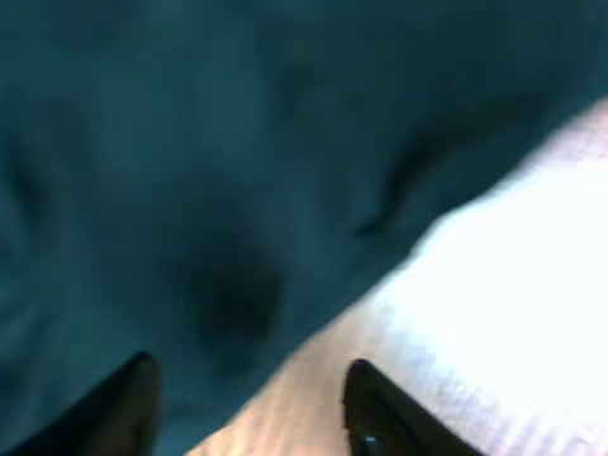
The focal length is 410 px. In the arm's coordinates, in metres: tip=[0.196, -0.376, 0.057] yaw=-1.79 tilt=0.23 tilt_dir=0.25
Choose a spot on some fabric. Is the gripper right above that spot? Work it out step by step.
Fabric: at (153, 171)
Where the gripper would land: (270, 279)
Gap right in the image ≈ -0.043 m
Gap up in the image ≈ 0.040 m
Image right, in the arm's axes = (cos(yaw), sin(yaw)) = (cos(-1.79), sin(-1.79)) = (-0.217, -0.976)
Image up, in the arm's axes = (-sin(yaw), cos(yaw)) = (0.976, -0.217)
Move = gap right × image right + gap up × image up = -0.043 × (-0.217, -0.976) + 0.040 × (0.976, -0.217) = (0.048, 0.033) m
New position = tip + move = (0.196, -0.376) + (0.048, 0.033) = (0.244, -0.343) m
Length of the move = √(0.048² + 0.033²) = 0.058 m
Lined up (within 0.02 m)? 0.058 ≥ 0.02, so no
